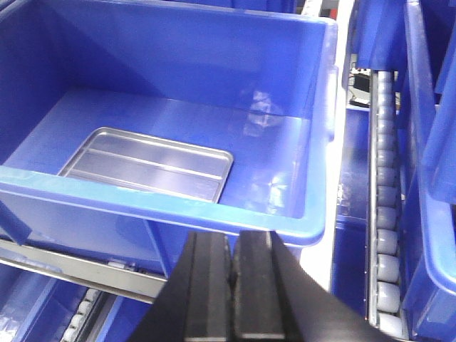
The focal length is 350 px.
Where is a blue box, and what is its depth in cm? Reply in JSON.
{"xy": [314, 129], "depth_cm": 33.6}
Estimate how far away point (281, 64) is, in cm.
52.7
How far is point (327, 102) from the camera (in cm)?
36.3
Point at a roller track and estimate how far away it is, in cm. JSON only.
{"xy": [385, 200], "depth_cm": 48.4}
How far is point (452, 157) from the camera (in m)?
0.25
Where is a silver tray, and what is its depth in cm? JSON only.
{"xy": [145, 169], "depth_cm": 51.8}
